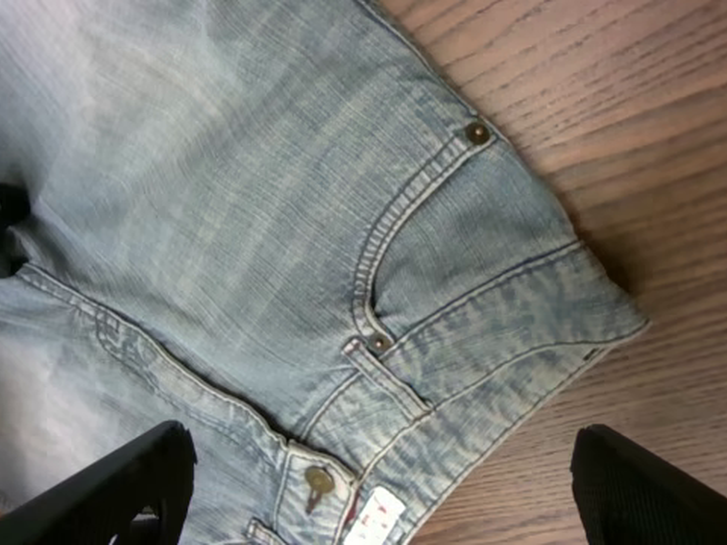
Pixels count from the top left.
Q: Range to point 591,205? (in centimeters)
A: That's 19.4 cm.
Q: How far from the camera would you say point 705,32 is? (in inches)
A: Roughly 6.6 in from the viewpoint.
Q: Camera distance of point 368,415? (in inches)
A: The depth is 9.9 in.
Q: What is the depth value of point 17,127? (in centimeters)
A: Estimated at 29.9 cm.
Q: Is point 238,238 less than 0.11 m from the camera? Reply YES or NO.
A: NO
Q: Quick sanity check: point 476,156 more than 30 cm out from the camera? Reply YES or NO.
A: NO
